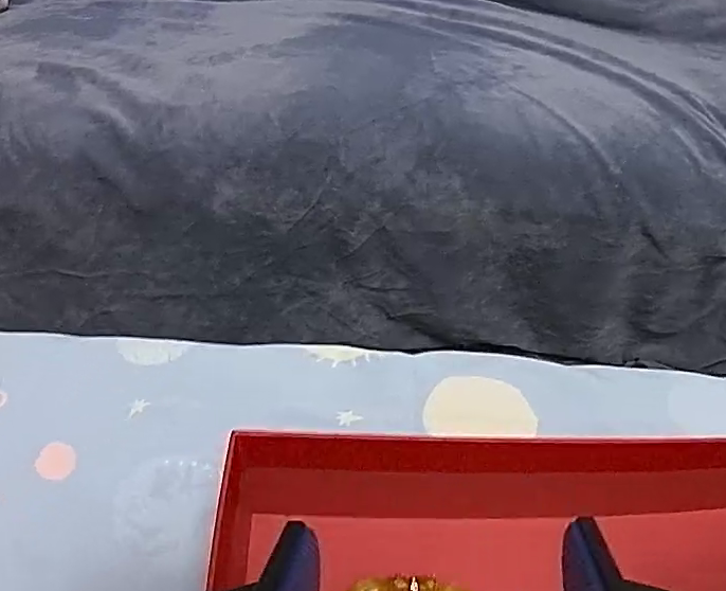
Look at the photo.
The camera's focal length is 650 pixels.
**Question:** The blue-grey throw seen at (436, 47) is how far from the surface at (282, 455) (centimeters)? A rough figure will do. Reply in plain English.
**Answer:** The blue-grey throw seen at (436, 47) lies at a distance from the surface at (282, 455) of about 64cm.

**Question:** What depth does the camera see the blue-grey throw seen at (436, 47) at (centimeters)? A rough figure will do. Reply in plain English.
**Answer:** The estimated depth of the blue-grey throw seen at (436, 47) from the camera is 73cm.

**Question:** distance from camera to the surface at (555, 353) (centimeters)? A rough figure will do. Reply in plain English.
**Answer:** From where the picture was taken, the surface at (555, 353) is about 81cm away.

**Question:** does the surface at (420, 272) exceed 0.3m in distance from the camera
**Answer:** yes

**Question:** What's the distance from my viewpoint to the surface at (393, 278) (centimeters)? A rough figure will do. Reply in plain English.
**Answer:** From the lens, the surface at (393, 278) is about 72cm away.

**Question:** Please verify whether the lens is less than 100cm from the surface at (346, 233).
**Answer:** yes

